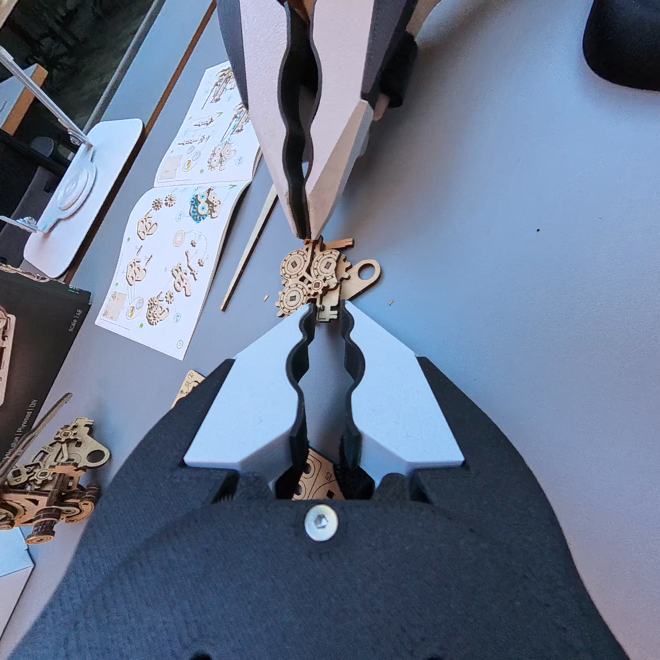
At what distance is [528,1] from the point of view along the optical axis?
0.16m

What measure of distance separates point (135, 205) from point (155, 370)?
0.18 metres

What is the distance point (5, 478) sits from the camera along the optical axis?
0.540ft

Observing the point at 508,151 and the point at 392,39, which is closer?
the point at 392,39

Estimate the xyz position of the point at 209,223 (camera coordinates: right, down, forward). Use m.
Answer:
(-0.097, -0.085, 0.222)

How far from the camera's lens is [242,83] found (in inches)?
5.24

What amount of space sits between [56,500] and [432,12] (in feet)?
1.35

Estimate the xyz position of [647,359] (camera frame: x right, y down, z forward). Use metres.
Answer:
(0.115, 0.011, 0.100)

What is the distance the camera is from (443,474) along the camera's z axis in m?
0.06

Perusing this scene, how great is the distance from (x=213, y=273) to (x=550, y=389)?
0.706 ft

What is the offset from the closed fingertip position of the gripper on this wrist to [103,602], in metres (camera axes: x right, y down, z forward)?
(-0.034, 0.055, -0.111)

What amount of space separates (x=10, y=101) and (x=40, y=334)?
150.2 centimetres

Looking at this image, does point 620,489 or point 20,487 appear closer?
point 620,489

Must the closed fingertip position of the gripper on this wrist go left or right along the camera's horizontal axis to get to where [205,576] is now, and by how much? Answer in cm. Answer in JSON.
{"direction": "left", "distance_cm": 1.9}

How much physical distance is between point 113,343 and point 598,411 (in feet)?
1.07

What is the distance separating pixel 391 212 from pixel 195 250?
157mm

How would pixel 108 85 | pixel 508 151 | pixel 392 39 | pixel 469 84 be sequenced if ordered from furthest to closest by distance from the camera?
1. pixel 108 85
2. pixel 469 84
3. pixel 508 151
4. pixel 392 39

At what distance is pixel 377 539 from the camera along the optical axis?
4.8 centimetres

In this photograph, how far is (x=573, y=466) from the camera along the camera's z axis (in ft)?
0.33

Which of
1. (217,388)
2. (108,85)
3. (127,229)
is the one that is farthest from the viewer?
(108,85)

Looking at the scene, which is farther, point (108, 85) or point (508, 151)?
point (108, 85)

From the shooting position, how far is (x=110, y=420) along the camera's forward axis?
0.22 m

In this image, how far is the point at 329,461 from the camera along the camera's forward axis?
136 millimetres

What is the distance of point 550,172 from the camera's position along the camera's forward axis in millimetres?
131

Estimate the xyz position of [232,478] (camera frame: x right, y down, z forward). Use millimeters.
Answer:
(-22, 33, 62)

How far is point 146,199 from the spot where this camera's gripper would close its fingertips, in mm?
249

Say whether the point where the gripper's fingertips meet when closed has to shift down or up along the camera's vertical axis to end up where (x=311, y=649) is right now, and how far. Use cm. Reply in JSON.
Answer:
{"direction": "down", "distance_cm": 5.8}
